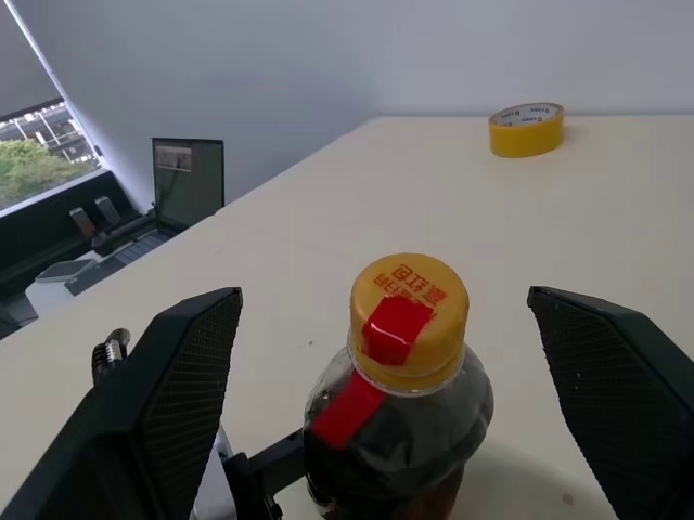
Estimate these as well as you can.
Say which is nearer to the lens: the surface at (435, 360) or the surface at (630, 398).
Answer:
Of the surface at (630, 398) and the surface at (435, 360), the one nearer the lens is the surface at (630, 398).
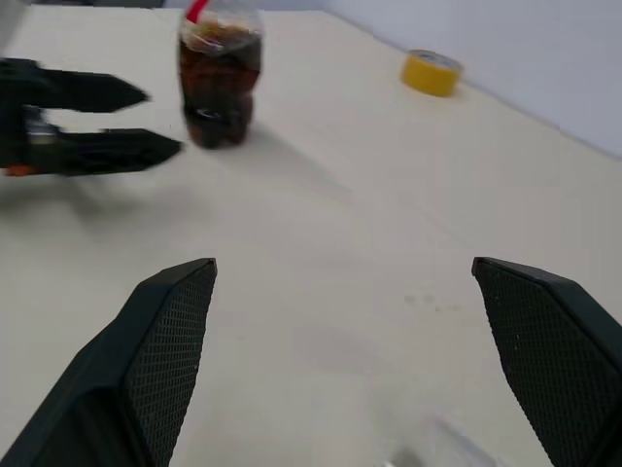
Say which is nearer to the lens: the surface at (586, 347) or the surface at (42, 152).
Answer:
Of the surface at (42, 152) and the surface at (586, 347), the one nearer the lens is the surface at (586, 347).
